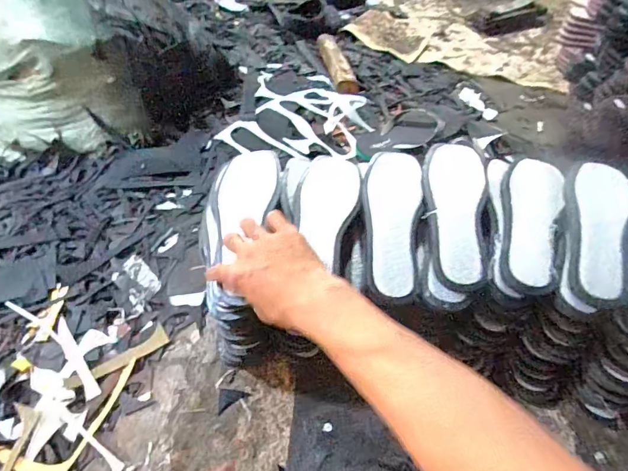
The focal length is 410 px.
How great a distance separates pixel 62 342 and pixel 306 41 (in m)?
1.027

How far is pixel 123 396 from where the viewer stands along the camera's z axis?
63.2 centimetres

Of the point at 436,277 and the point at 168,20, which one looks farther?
the point at 168,20

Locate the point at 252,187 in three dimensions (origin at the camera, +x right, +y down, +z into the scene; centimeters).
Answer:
(-8.3, -6.5, 54.9)

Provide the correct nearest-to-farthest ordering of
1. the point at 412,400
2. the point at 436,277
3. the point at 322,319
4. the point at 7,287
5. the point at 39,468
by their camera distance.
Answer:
the point at 412,400 < the point at 322,319 < the point at 436,277 < the point at 39,468 < the point at 7,287

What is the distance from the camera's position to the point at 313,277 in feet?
1.161

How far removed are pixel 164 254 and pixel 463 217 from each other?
0.535 meters

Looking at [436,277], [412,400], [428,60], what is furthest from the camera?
[428,60]

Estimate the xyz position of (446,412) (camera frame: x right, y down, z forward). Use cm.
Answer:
(8.3, 11.1, 26.1)

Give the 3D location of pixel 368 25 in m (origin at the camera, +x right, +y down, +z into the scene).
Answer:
(0.179, -0.696, 1.375)

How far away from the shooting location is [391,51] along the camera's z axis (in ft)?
4.081

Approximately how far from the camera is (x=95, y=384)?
25.18 inches

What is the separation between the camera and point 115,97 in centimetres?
92.4

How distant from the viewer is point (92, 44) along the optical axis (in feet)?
2.909

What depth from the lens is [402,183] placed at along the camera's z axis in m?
0.570

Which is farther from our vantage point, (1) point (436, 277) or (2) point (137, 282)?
(2) point (137, 282)

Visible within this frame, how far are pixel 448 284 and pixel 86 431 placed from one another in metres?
0.558

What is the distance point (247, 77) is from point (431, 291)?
2.572 feet

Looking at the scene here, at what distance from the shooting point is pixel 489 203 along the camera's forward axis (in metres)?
0.563

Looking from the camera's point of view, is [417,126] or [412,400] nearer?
[412,400]

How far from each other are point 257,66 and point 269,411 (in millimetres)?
887

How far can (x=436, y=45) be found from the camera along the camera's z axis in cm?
130.2

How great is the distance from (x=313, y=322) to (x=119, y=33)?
0.861m
